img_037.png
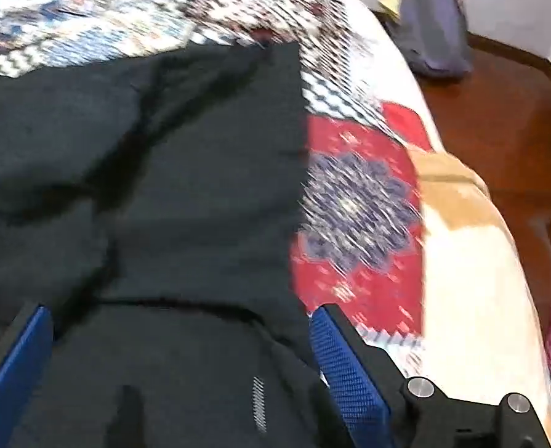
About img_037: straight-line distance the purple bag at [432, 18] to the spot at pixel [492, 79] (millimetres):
477
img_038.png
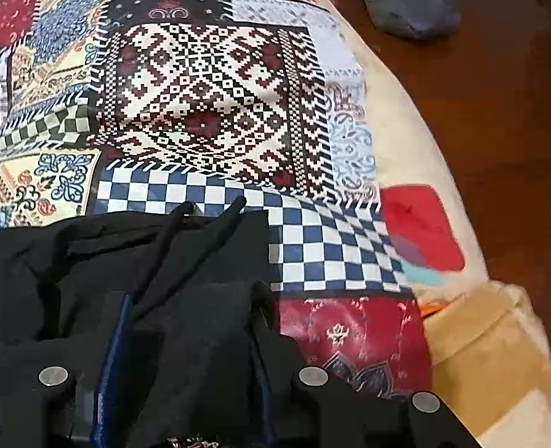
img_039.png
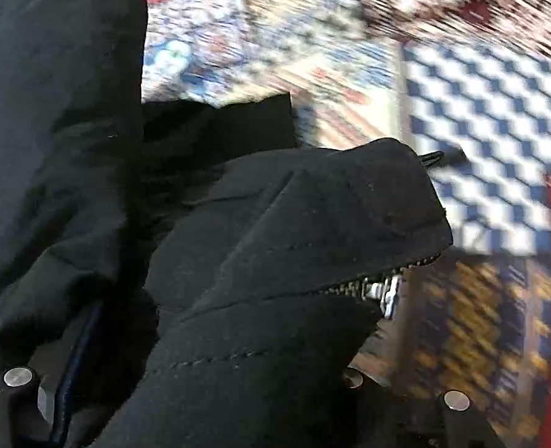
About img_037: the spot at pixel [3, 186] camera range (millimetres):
184
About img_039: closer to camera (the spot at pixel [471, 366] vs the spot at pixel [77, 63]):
spot at pixel [77, 63]
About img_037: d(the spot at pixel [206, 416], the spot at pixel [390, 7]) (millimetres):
1462
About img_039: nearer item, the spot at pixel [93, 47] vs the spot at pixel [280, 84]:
spot at pixel [93, 47]
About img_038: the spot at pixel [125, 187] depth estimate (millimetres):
279
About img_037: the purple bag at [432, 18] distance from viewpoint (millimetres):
1160
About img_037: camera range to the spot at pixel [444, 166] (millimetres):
360
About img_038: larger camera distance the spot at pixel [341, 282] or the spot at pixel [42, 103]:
spot at pixel [42, 103]
